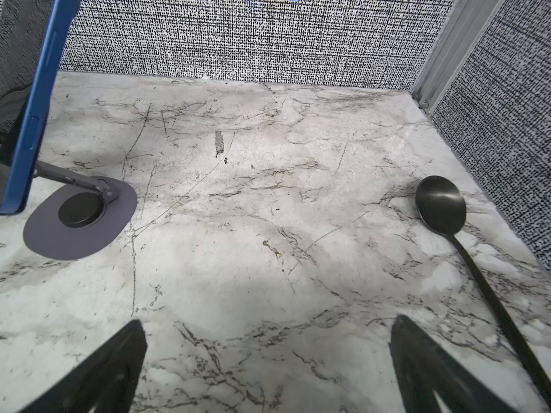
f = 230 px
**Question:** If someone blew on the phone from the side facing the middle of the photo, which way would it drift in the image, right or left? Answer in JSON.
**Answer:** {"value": "left"}

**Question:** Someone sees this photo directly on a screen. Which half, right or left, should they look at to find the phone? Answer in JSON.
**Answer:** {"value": "left"}

